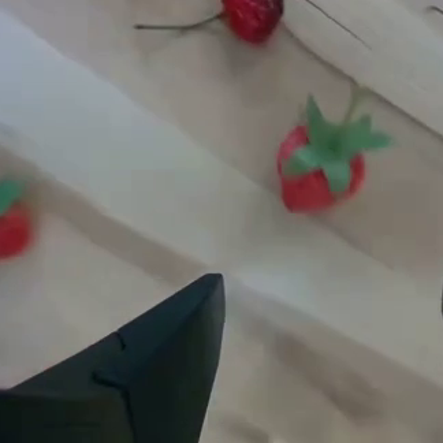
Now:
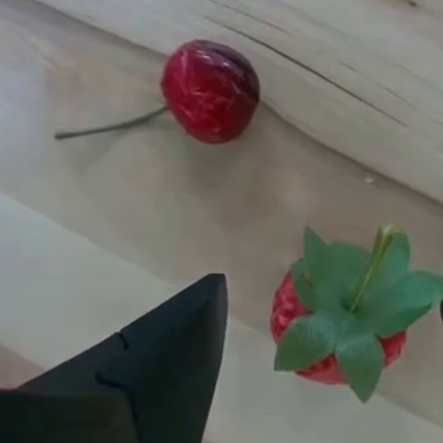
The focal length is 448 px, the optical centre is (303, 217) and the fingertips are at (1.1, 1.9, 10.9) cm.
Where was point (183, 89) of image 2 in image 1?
out of view
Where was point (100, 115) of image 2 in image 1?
[167, 18]
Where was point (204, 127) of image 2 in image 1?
[248, 26]
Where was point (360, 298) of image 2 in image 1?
[339, 138]
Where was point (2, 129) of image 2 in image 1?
[92, 17]
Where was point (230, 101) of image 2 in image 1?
[267, 11]
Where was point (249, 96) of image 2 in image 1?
[278, 11]
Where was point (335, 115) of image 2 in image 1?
[328, 37]
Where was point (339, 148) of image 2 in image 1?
[328, 59]
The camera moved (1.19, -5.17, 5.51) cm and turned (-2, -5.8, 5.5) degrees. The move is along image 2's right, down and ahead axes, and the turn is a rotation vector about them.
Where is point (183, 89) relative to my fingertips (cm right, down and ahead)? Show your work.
Match in image 1: out of view, so can't triangulate
Depth by eye ≈ 10.1 cm
Right of the camera = (x - centre x) × depth / focal length = (183 - 303) × 10.1 / 448 = -2.7 cm
Down from the camera = (y - centre y) × depth / focal length = (89 - 217) × 10.1 / 448 = -2.9 cm
From the fingertips = (right, down, depth) - fingertips = (-2.7, -2.9, 10.1) - (1.1, 1.9, 10.9) = (-3.8, -4.8, -0.8) cm
If I closed now, would that point be between the fingertips? no
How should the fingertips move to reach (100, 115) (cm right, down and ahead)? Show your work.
Match in image 1: (167, 18)
Lens distortion: small
Without the rotation = (167, 18) rotated by (2, 5.8, -5.5) degrees = (195, 16)
Disparity in y = 16 - 115 = -99 px
Pixels from centre = 16 - 217 = -201 px
Depth = (focal length × move down - pixels from centre × move ahead) / disparity = (448 × (-5.17) - (-201) × 5.51) / (-99) = (-2316.16 - (-1107.51)) / (-99) = -1208.65 / (-99) = 12.2 cm
Right of the camera = (x - centre x) × depth / focal length = (100 - 303) × 12.2 / 448 = -5.5 cm
Down from the camera = (y - centre y) × depth / focal length = (115 - 217) × 12.2 / 448 = -2.8 cm
From the fingertips = (right, down, depth) - fingertips = (-5.5, -2.8, 12.2) - (1.1, 1.9, 10.9) = (-6.6, -4.7, 1.3) cm
If I closed now, would that point be between the fingertips? no
